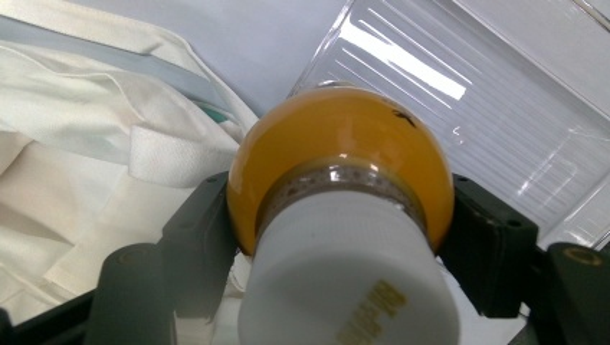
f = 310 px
<question>In this image, is the white cap @ (x=346, y=283) over 7 cm away from the camera? Reply YES or NO.</question>
<answer>NO</answer>
<question>What distance is the spot at pixel (x=524, y=292) from the camera at? Use centimetres.</question>
<answer>7.4 cm</answer>
<question>is the spot at pixel (x=484, y=173) nearer to camera compared to the spot at pixel (x=485, y=196)
Reply YES or NO.</question>
<answer>NO</answer>
<question>How far from the camera would you say the spot at pixel (x=308, y=88) is? Use centimetres.</question>
<answer>24.6 cm</answer>
<question>Is the spot at pixel (x=308, y=161) nearer the camera than the spot at pixel (x=563, y=212), or is it the reverse?</question>
<answer>the spot at pixel (x=308, y=161)</answer>
<question>From the camera, how far is the spot at pixel (x=327, y=131)? Use centimetres.</question>
<answer>7.5 cm</answer>
